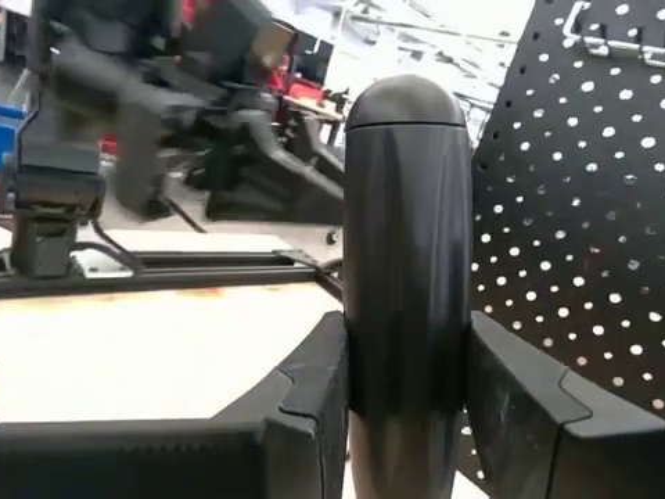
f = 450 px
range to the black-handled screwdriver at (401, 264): 8.9 centimetres
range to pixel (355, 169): 9.2 centimetres
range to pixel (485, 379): 8.5 centimetres
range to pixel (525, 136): 33.7 centimetres
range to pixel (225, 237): 77.3 centimetres
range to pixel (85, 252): 53.0 centimetres
